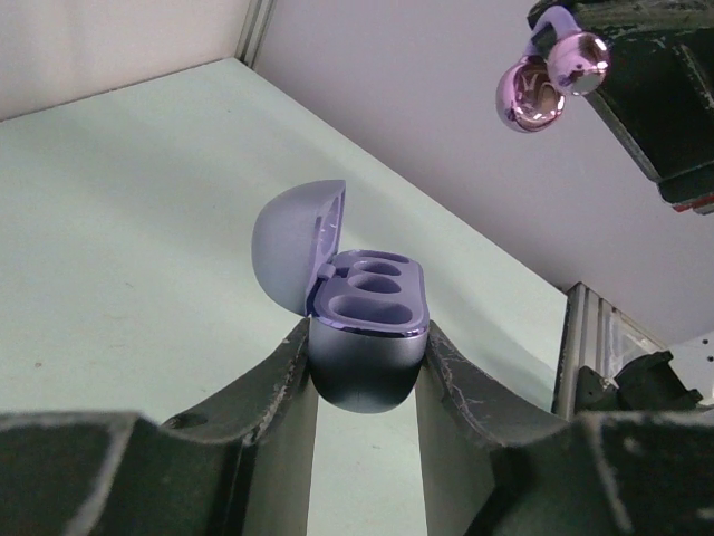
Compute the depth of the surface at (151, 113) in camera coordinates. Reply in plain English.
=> Judging by eye, the surface at (151, 113) is 64.3 cm from the camera.
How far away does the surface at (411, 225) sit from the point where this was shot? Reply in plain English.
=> From the viewpoint of this photo, the surface at (411, 225) is 73.7 cm away.
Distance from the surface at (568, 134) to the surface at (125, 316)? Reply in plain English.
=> A string stretched from the surface at (125, 316) to the surface at (568, 134) would measure 65.7 cm.
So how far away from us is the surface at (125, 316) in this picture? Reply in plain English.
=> The scene depth at the surface at (125, 316) is 44.2 cm.
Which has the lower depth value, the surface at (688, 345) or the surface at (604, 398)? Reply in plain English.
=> Looking at the surface at (688, 345) and the surface at (604, 398), what sits nearer the lens is the surface at (688, 345).
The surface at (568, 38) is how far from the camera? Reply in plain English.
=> The distance from the camera to the surface at (568, 38) is 10.5 cm.
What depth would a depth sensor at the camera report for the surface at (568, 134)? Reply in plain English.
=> The depth of the surface at (568, 134) is 72.7 cm.
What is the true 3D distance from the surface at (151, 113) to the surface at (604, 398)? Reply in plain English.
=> The distance separating the surface at (151, 113) and the surface at (604, 398) is roughly 69.2 cm.
